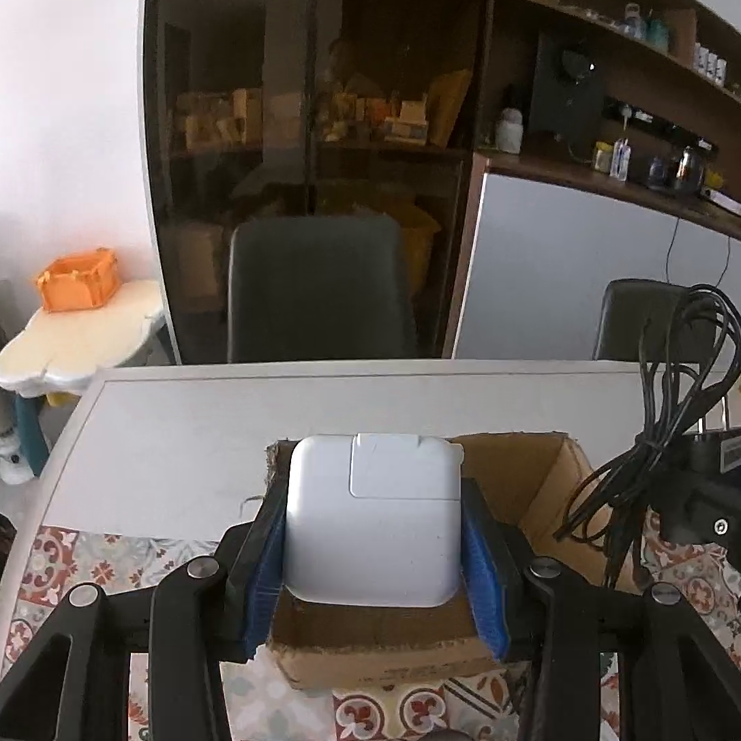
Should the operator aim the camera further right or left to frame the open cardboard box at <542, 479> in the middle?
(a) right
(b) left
a
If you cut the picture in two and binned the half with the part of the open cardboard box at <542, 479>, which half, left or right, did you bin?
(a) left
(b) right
b
